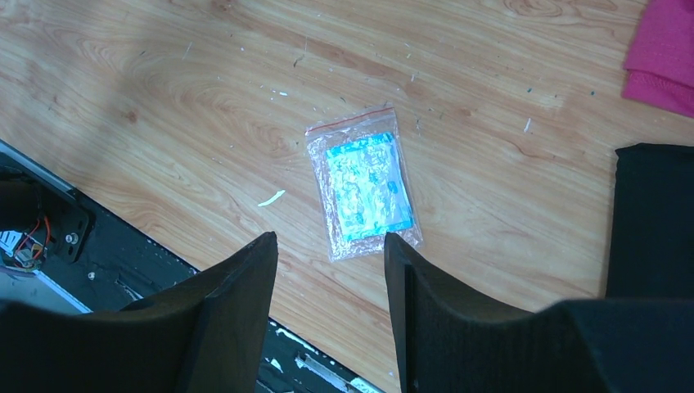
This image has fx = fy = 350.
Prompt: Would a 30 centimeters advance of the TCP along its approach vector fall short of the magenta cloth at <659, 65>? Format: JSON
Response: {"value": false}

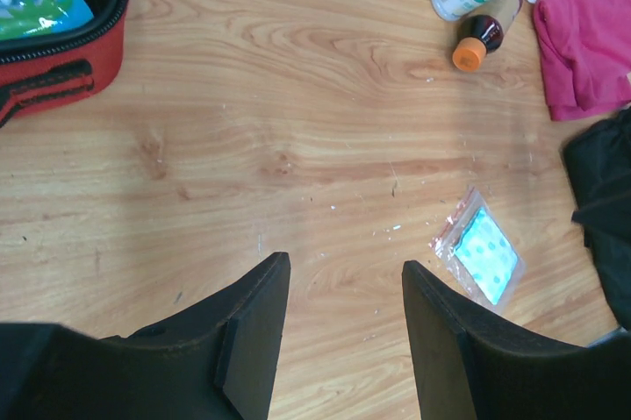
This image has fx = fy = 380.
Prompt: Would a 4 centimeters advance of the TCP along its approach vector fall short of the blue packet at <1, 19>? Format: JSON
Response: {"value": true}

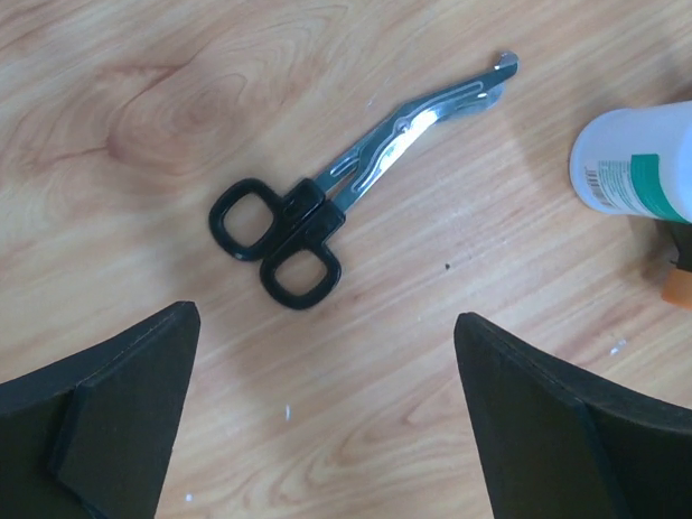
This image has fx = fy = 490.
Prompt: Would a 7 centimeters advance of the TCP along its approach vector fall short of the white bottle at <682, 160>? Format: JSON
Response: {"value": false}

